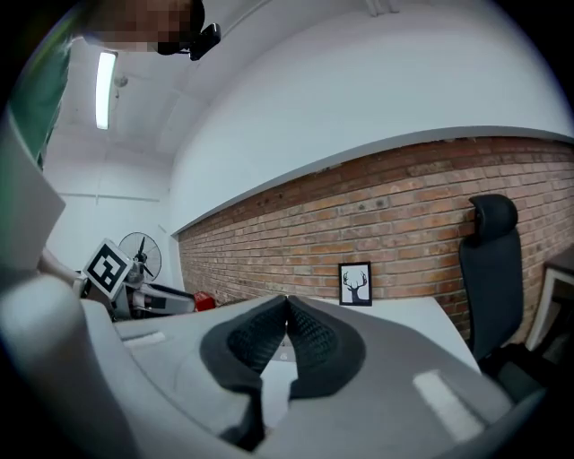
Does the point at (327, 201) or the point at (395, 130) sit farther from the camera? point at (327, 201)
Depth-wise, which is further back, the point at (283, 128) or the point at (245, 252)? point at (245, 252)
How far away from the viewer does the point at (206, 265) sit? [millimetres] No need to be exact. 1459
How far does the camera sit from the point at (182, 238)? [millimetres] No need to be exact. 2080
Could you work out the distance between the point at (206, 265) and the point at (245, 252)? [millimetres] No need to be exact. 811
I need the actual distance from the point at (182, 238) to the point at (327, 201), not the on-screen one. [millimetres] No need to be exact. 2566
Say the depth of the point at (264, 287). [millimetres] No need to be exact. 928
Estimate the distance that separates the point at (264, 287) and the point at (283, 128). [millimetres] No need to be exact. 1042
